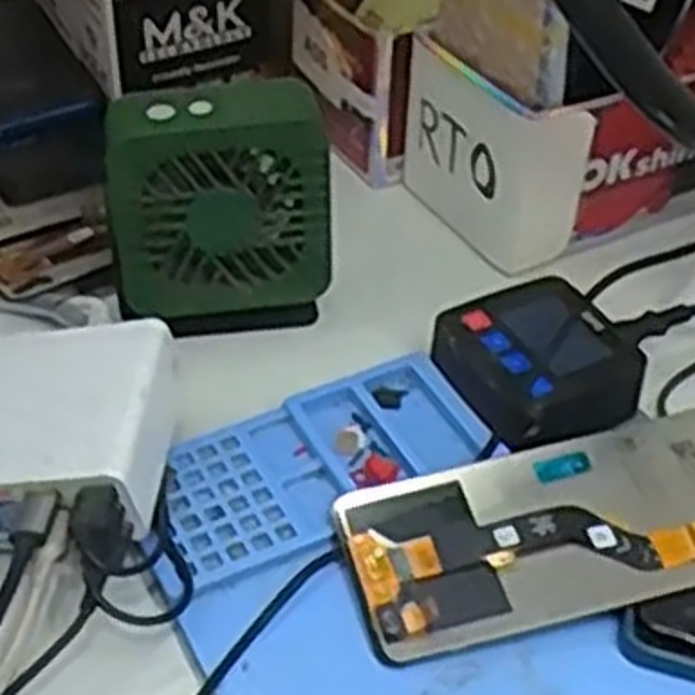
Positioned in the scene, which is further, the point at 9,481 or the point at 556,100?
the point at 556,100

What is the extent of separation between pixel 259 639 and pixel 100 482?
8.0cm

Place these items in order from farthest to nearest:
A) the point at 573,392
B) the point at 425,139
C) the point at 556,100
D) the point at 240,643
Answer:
1. the point at 425,139
2. the point at 556,100
3. the point at 573,392
4. the point at 240,643

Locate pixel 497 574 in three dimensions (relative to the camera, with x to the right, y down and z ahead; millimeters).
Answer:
(54, 83, 441)

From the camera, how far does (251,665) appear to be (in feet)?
1.377

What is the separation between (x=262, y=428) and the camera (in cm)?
49.6

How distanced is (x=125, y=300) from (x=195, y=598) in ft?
0.497

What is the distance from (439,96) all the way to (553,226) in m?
0.086

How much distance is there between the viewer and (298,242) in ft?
1.740

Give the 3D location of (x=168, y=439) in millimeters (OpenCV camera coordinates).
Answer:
(-71, 37, 472)

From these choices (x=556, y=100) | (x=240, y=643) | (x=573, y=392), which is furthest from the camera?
(x=556, y=100)

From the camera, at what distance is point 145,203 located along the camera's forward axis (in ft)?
1.639

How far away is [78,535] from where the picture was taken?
16.25 inches

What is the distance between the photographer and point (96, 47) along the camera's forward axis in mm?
659

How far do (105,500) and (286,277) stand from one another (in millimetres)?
158

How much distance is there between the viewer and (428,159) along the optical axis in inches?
24.42

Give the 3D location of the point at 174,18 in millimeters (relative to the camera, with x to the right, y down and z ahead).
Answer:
(-93, -177, 635)

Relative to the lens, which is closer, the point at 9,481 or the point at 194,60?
the point at 9,481

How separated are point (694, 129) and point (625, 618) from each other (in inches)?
7.41

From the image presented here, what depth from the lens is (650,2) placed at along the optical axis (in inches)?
22.65

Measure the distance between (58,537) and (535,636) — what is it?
174 mm

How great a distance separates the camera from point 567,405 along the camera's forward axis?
489mm

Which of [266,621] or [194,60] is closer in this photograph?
[266,621]
